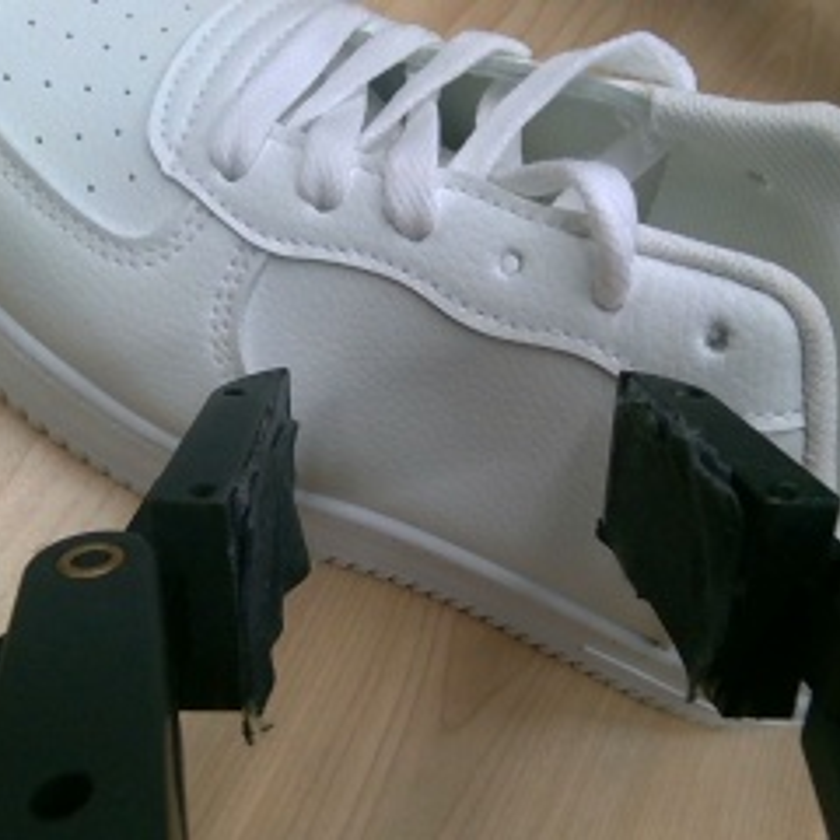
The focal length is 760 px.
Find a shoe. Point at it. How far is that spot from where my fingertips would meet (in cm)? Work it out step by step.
Where the fingertips would meet: pixel (447, 463), depth: about 11.2 cm
Shoe: pixel (204, 190), depth: about 13.0 cm
Ahead = object depth - fingertip depth = 13.0 - 11.2 = 1.8 cm
Right of the fingertips: about -4.0 cm
Down from the fingertips: about -4.6 cm
Straight-line distance = sqrt(ahead^2 + right^2 + down^2) = sqrt(1.8^2 + (-4.0)^2 + (-4.6)^2) = 6.4 cm
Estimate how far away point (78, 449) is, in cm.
16.0
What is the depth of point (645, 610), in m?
0.14
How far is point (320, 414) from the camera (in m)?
0.13
